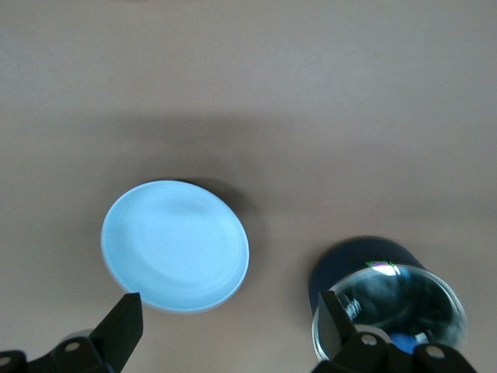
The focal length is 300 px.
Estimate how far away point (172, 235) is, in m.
0.419
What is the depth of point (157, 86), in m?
0.369
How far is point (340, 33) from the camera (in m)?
0.340
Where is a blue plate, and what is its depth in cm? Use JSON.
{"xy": [175, 244], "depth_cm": 42.3}
